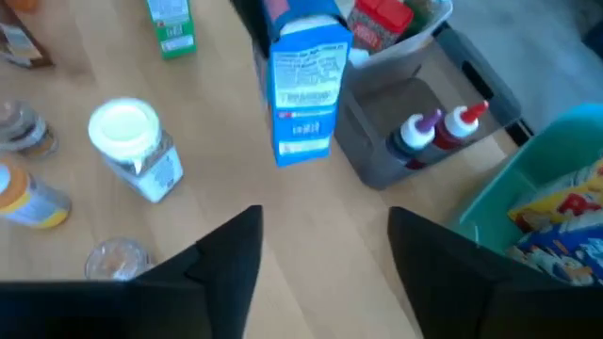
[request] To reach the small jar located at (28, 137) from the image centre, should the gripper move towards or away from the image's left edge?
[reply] towards
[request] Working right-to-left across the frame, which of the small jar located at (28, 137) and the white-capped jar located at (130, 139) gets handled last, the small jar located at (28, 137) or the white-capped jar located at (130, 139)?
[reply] the small jar
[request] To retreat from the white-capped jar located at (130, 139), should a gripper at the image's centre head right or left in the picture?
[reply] right
